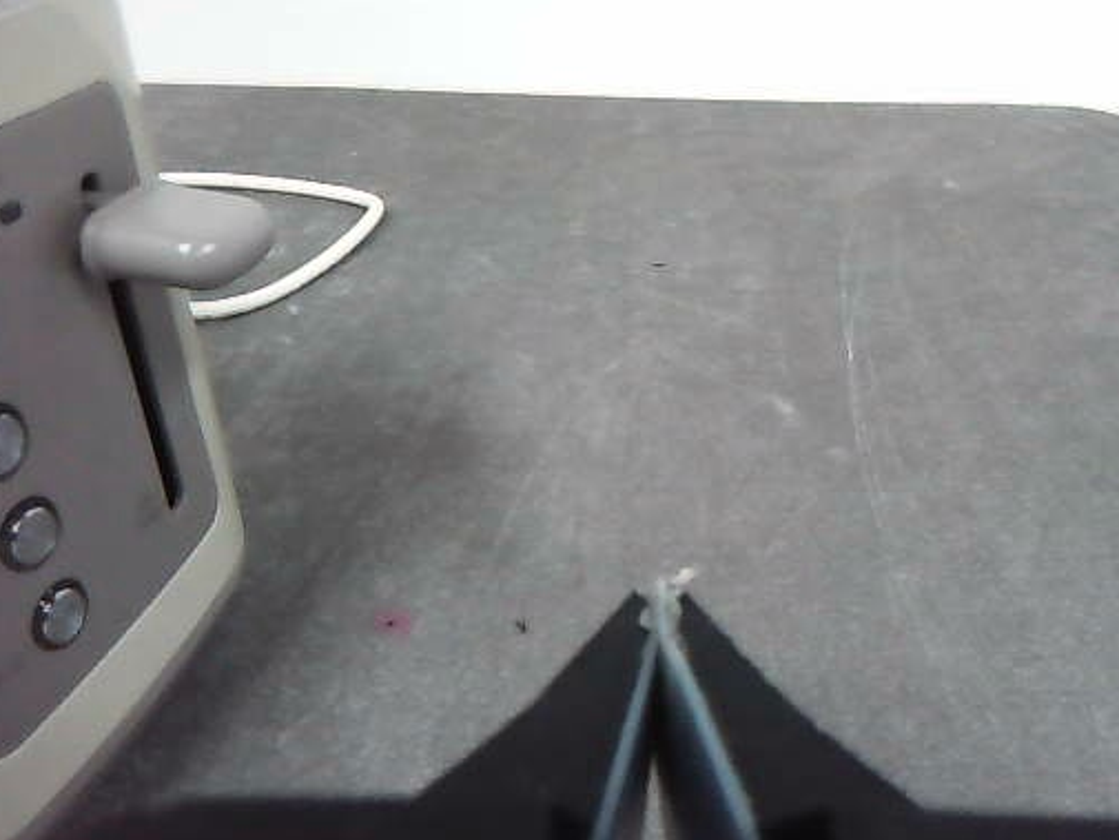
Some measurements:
I need the width of the grey button at (29, 533).
Answer:
0.4 inches
